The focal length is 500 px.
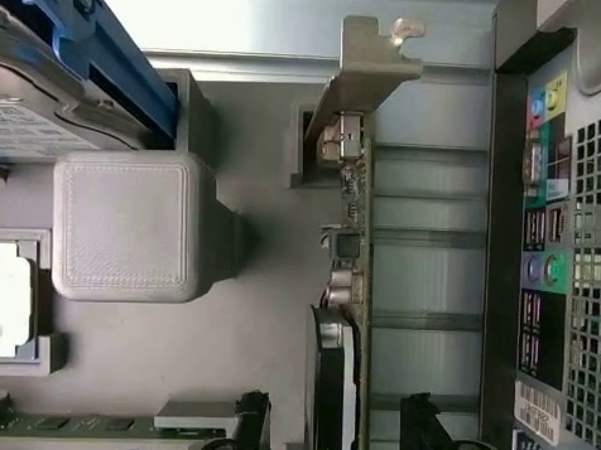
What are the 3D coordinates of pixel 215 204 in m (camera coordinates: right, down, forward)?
(-0.018, -0.004, 0.108)

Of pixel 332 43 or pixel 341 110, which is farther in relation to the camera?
pixel 332 43

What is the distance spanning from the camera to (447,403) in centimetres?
23.8

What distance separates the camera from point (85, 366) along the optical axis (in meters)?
0.23

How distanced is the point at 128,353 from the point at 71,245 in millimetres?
157

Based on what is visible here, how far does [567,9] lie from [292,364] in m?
0.18

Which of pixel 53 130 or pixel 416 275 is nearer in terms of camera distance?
pixel 53 130

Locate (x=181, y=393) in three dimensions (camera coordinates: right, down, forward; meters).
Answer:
(-0.057, 0.081, 0.232)

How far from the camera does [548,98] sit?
20.8 cm

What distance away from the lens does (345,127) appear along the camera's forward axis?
0.16 m

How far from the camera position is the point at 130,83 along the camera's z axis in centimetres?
15.1

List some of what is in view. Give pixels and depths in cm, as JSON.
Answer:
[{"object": "silvery bracket", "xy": [366, 71], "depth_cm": 11.7}, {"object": "thin dark card", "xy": [340, 368], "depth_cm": 15.6}]

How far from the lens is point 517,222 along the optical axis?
223 millimetres

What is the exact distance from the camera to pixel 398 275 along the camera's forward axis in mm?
241

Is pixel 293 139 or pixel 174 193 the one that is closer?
pixel 174 193

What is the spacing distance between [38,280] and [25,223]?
0.098 feet

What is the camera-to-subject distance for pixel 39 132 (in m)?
0.17

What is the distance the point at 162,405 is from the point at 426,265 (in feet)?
0.47
